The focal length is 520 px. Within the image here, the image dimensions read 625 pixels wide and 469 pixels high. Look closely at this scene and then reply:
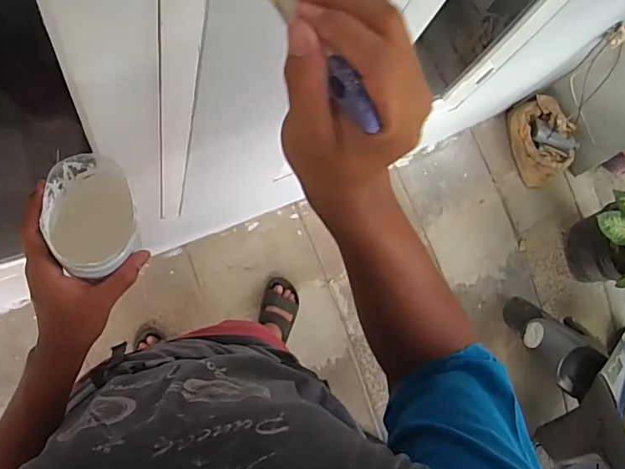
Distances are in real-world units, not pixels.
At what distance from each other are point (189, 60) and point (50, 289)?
0.26m

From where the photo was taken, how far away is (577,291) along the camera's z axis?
1967 millimetres

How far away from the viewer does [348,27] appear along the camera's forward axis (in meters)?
0.22

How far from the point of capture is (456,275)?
5.954 feet

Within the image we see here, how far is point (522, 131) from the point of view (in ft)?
6.26

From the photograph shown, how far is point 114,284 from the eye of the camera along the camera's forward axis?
16.50 inches

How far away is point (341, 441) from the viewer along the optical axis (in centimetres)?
29.6

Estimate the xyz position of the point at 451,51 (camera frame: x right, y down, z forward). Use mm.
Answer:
(606, -704, 1961)

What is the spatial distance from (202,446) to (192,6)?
340 millimetres

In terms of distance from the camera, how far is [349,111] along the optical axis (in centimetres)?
24.5

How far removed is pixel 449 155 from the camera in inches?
75.82

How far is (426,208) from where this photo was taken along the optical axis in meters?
1.84

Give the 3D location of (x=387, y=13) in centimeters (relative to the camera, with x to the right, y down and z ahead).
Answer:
(4.1, -10.2, 23.0)

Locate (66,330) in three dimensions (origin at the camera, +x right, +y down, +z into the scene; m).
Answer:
(-0.211, 0.089, 0.412)
